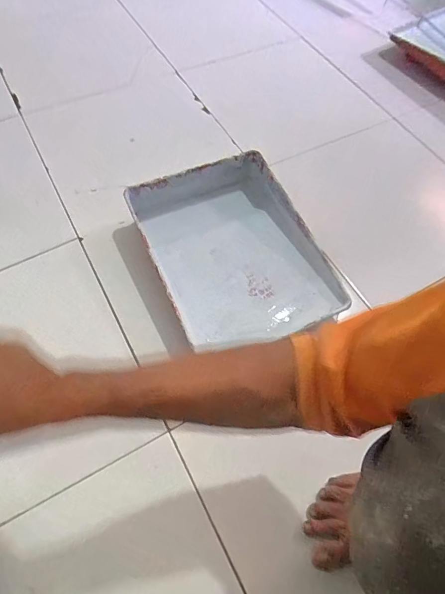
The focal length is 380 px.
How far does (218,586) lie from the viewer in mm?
488

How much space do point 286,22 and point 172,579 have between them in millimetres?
1372

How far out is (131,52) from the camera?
108.8 centimetres

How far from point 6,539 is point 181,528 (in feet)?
0.743

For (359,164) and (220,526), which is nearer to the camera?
(220,526)

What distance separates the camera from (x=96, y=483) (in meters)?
0.530

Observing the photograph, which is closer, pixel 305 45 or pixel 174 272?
pixel 174 272

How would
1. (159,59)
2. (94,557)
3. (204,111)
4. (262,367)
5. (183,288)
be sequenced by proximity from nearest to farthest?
(262,367) → (94,557) → (183,288) → (204,111) → (159,59)

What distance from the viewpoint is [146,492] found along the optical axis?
1.737 feet

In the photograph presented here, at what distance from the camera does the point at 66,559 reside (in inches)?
19.55

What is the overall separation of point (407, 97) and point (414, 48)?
161mm

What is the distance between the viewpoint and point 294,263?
666 mm

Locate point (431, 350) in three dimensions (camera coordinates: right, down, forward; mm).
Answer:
(141, 36, 257)

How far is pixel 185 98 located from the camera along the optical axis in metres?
0.929

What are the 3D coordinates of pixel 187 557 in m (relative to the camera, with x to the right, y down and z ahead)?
(-0.046, 0.343, 0.503)

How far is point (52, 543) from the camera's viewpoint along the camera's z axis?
502mm

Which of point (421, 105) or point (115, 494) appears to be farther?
point (421, 105)

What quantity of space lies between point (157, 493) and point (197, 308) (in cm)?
27.4

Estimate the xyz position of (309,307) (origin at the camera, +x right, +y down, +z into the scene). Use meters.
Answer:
(0.143, 0.018, 0.629)

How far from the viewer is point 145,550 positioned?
50.7 cm

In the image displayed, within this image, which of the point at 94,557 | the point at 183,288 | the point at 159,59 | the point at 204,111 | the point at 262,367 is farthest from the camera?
the point at 159,59

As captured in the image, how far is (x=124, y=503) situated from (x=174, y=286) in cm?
32.5

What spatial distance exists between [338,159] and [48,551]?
1.107 metres
